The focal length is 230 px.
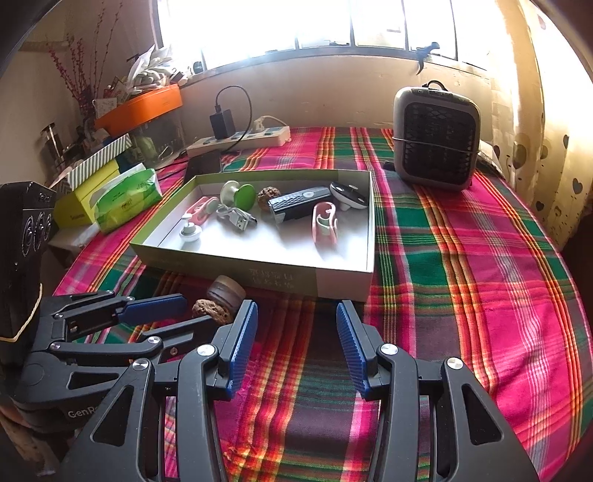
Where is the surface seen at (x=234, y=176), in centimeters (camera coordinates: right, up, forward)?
(-8.0, 9.5, 28.5)

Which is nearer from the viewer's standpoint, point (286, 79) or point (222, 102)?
point (286, 79)

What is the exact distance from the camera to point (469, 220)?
21.2cm

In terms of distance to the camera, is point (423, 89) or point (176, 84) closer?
point (423, 89)

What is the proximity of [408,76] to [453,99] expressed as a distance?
0.339m

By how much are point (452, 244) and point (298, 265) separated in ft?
0.522

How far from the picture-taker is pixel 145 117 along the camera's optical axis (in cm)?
41.3

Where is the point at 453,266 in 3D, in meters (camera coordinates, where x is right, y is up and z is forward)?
(0.145, -0.016, 0.172)

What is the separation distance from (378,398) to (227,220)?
0.242 meters

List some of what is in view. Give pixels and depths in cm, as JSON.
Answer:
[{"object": "walnut", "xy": [212, 311], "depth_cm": 14.8}, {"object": "box", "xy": [333, 282], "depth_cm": 15.4}, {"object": "orange tray", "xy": [141, 106], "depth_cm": 38.7}]

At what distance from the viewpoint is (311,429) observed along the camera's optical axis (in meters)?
0.103

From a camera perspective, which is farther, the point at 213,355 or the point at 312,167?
the point at 312,167

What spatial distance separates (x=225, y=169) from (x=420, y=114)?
12.76 inches

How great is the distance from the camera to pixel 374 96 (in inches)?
17.88

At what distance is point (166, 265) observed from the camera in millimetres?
202

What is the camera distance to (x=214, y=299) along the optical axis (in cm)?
15.6

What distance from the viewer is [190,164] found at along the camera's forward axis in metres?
0.424

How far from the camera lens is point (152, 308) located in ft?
0.465
